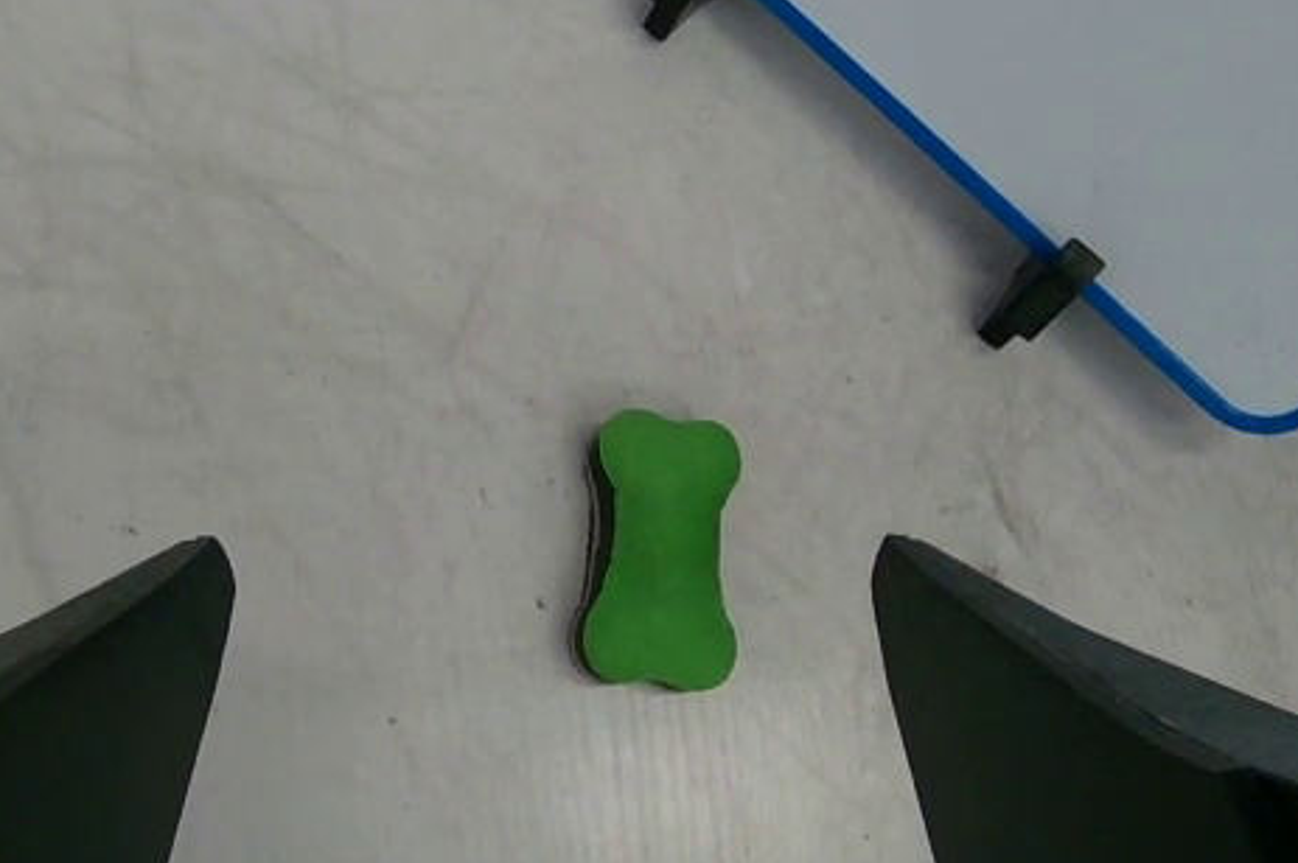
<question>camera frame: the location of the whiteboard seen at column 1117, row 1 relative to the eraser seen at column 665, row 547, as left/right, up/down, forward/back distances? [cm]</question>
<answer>right 12.7 cm, up 14.9 cm, forward 2.0 cm</answer>
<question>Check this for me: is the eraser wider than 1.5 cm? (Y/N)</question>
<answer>Y</answer>
